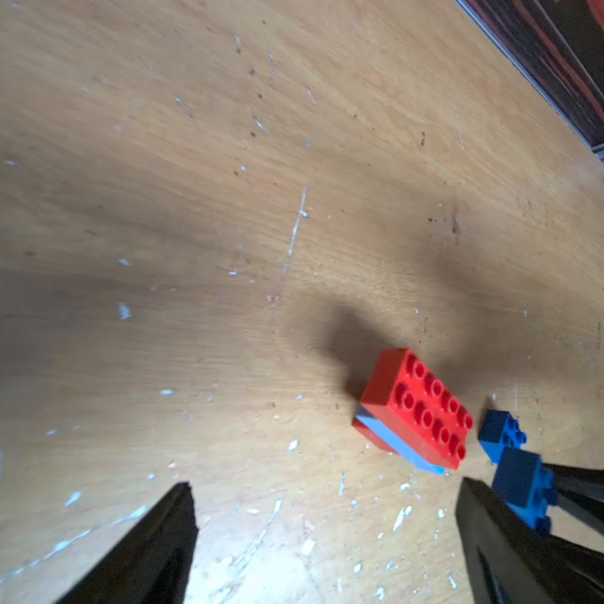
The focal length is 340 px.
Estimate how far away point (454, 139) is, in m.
0.334
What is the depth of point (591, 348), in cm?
49.4
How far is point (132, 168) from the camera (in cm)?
15.8
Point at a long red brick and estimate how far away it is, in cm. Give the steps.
Location: (418, 407)
Opposite edges: (375, 368), (465, 445)
Apparent size = √((465 − 375)² + (445 − 368)²) = 118 px
Real size ≈ 6.4 cm
Distance from the camera = focal length × real size / apparent size = 340 × 6.4 / 118 = 18.4 cm
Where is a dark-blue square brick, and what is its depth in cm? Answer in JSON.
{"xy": [522, 486], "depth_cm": 19.1}
